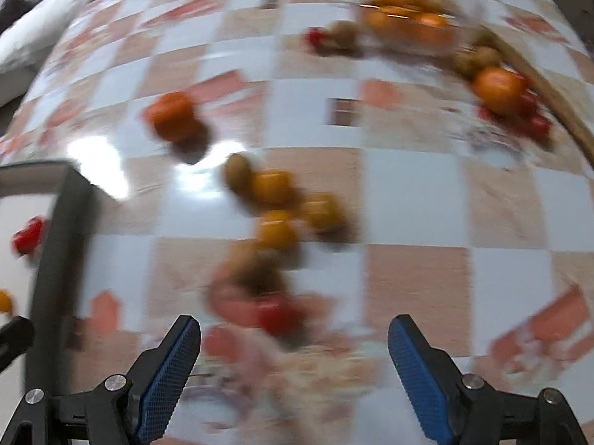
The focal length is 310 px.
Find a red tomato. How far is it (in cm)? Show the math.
Position in the image: (279, 317)
Endpoints: (257, 315), (300, 315)
Apparent span = 300 − 257 = 43 px
Physical span ≈ 2.1 cm
Distance = focal length × physical span ÷ apparent span = 310 × 2.1 ÷ 43 = 15.1 cm
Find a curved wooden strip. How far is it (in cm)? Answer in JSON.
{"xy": [532, 73], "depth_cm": 18.0}
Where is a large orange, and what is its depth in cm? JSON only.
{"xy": [499, 87], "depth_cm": 16.1}
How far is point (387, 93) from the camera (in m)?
0.197
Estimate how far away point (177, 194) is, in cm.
19.3
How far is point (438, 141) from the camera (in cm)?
18.2
